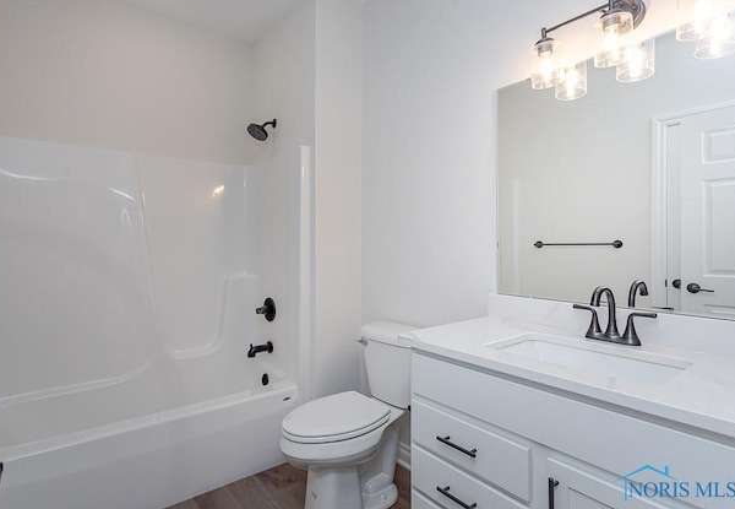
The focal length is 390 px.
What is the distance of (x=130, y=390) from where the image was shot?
6.88 feet

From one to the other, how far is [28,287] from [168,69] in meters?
1.50

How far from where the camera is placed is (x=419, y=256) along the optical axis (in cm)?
198

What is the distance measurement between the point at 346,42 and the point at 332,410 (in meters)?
1.95

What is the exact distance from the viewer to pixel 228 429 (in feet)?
6.03

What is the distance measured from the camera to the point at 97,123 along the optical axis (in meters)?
2.25

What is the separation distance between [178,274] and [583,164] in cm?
221

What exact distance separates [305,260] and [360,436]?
0.95 meters

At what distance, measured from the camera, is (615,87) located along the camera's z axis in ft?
4.36

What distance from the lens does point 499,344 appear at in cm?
124

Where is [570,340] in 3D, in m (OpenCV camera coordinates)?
(0.65, 0.27, 1.27)

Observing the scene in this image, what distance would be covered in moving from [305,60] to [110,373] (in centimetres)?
200

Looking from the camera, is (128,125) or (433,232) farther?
(128,125)

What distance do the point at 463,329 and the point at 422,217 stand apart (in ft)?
2.35

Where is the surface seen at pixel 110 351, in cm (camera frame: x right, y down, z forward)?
(-138, 52, 209)

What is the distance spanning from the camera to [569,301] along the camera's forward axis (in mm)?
1422

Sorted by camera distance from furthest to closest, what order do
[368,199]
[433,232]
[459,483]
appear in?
[368,199] → [433,232] → [459,483]

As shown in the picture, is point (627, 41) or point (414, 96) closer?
point (627, 41)

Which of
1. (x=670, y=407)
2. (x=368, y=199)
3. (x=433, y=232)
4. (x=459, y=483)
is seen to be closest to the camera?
(x=670, y=407)

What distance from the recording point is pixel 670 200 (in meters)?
1.21

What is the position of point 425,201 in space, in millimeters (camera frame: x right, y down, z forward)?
(285, -258, 1938)

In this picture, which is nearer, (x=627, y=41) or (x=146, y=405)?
(x=627, y=41)

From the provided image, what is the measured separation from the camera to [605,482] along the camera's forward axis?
2.74 feet
